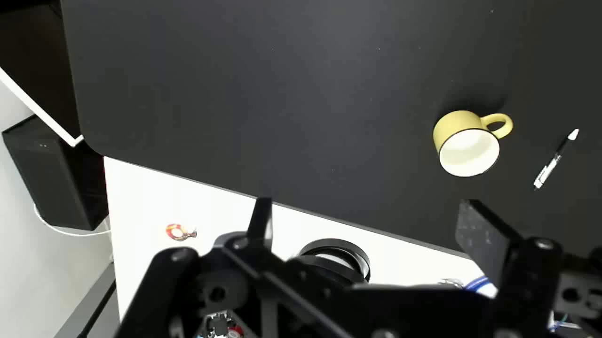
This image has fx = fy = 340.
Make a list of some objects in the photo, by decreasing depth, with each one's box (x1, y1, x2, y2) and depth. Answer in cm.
1. black speaker: [2, 115, 108, 230], 126.5 cm
2. black and white pen: [534, 129, 579, 190], 67.2 cm
3. yellow mug: [433, 110, 513, 177], 57.3 cm

